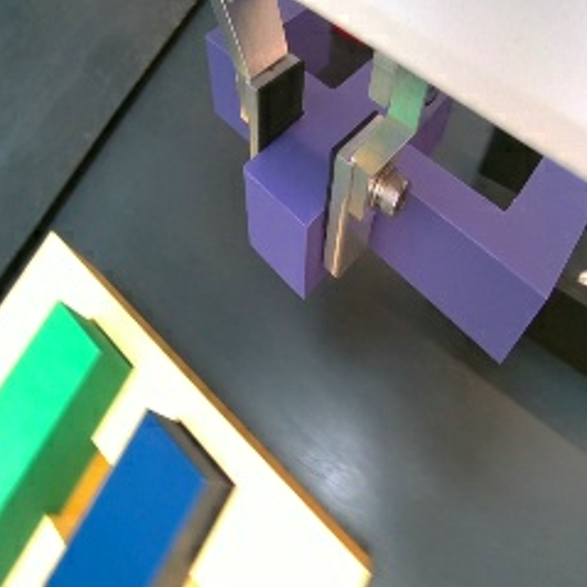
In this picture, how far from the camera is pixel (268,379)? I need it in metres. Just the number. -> 0.238
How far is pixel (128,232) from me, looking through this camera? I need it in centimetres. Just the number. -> 29.5
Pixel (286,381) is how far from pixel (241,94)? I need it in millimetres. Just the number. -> 132
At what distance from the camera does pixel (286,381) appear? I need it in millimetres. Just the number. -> 236
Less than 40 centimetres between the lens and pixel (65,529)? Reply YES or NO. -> YES
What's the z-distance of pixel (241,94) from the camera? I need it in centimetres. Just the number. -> 14.9
